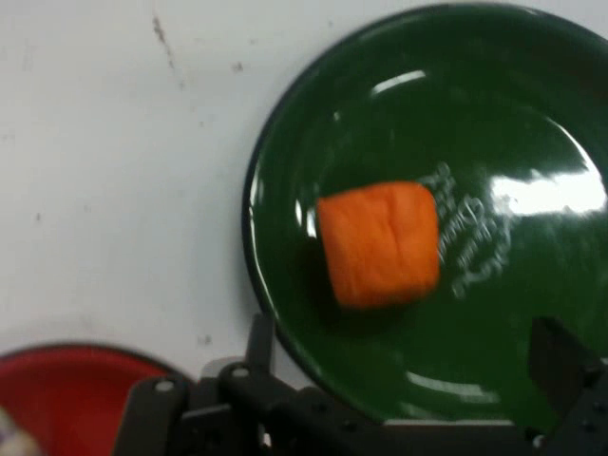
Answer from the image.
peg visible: N
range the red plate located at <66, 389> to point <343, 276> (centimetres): 15
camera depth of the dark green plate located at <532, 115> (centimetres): 32
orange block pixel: <380, 243>
